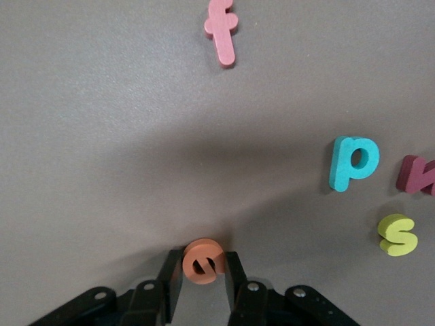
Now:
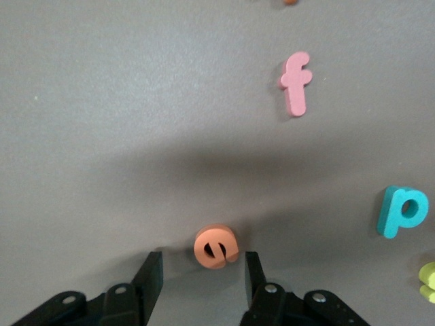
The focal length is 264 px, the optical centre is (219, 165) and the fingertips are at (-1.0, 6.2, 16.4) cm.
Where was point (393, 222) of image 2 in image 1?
[343, 174]
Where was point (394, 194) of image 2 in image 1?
[341, 144]
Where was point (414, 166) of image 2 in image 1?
[363, 113]
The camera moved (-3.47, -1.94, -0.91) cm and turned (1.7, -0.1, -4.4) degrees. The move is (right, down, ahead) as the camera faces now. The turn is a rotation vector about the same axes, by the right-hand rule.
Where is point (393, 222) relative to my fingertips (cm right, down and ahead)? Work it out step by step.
Same point in image 1: (343, 174)
Lens distortion: small
Without the rotation = (343, 174) rotated by (-1.7, 0.1, 4.4) degrees = (342, 191)
Parallax in x = 342 - 393 = -51 px
Pixels from centre = 342 - 219 = 123 px
Depth = (focal length * move right - pixels from centre * move ahead) / parallax = (264 * (-3.47) - 123 * (-0.91)) / (-51) = (-916.08 - (-111.93)) / (-51) = -804.15 / (-51) = 15.8 cm
Right of the camera = (x - centre x) * depth / focal length = (393 - 219) * 15.8 / 264 = 10.4 cm
Down from the camera = (y - centre y) * depth / focal length = (222 - 165) * 15.8 / 264 = 3.4 cm
From the fingertips = (right, down, depth) - fingertips = (10.4, 3.4, 15.8) - (-1.0, 6.2, 16.4) = (11.4, -2.8, -0.6) cm
Would closing now pinch that exact spot? no
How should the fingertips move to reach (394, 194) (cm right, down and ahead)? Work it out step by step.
Same point in image 1: (341, 144)
Lens distortion: small
Without the rotation = (341, 144) rotated by (-1.7, 0.1, 4.4) degrees = (342, 161)
Parallax in x = 342 - 394 = -52 px
Pixels from centre = 342 - 219 = 123 px
Depth = (focal length * move right - pixels from centre * move ahead) / parallax = (264 * (-3.47) - 123 * (-0.91)) / (-52) = (-916.08 - (-111.93)) / (-52) = -804.15 / (-52) = 15.5 cm
Right of the camera = (x - centre x) * depth / focal length = (394 - 219) * 15.5 / 264 = 10.3 cm
Down from the camera = (y - centre y) * depth / focal length = (194 - 165) * 15.5 / 264 = 1.7 cm
From the fingertips = (right, down, depth) - fingertips = (10.3, 1.7, 15.5) - (-1.0, 6.2, 16.4) = (11.3, -4.5, -0.9) cm
Would closing now pinch that exact spot? no
